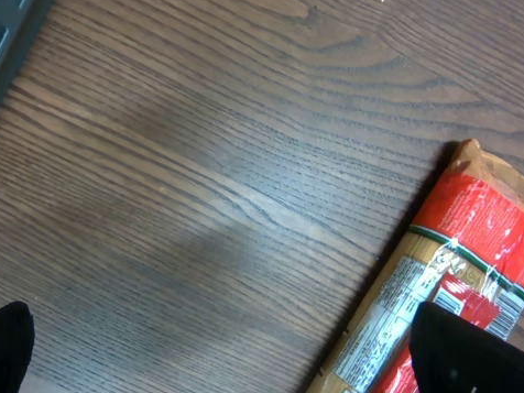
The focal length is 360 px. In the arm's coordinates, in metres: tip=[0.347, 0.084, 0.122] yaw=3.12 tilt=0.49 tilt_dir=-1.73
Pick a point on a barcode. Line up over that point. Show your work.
Barcode: at (509, 303)
Where the gripper would land: (198, 254)
Gap right in the image ≈ 0.182 m
Gap up in the image ≈ -0.025 m
Image right, in the arm's axes = (cos(yaw), sin(yaw)) = (cos(3.12), sin(3.12)) = (-1.000, 0.022)
Image up, in the arm's axes = (-sin(yaw), cos(yaw)) = (-0.022, -1.000)
Move = gap right * image right + gap up * image up = 0.182 * (-1.000, 0.022) + (-0.025) * (-0.022, -1.000) = (-0.181, 0.029) m
Target = tip + move = (0.347, 0.084) + (-0.181, 0.029) = (0.166, 0.113) m
Length of the move = sqrt((-0.181)^2 + 0.029^2) = 0.183 m
Lined up before the move (within 0.02 m)? 0.183 >= 0.02, so no
